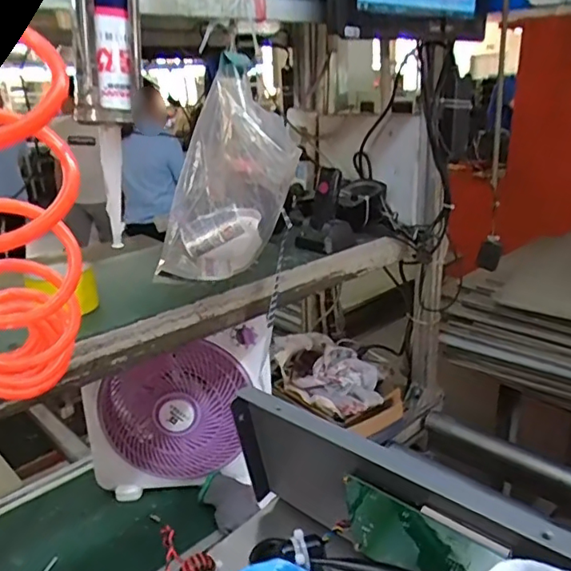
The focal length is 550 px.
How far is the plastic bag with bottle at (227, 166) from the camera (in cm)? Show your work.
Endpoints: (247, 57), (174, 276)
Physical size ≈ 29.5 cm
Size in pixels = √((247 − 174)² + (276 − 57)²) = 231 px
Distance from the camera = focal length × physical size / size in pixels = 550 × 29.5 / 231 = 70.2 cm
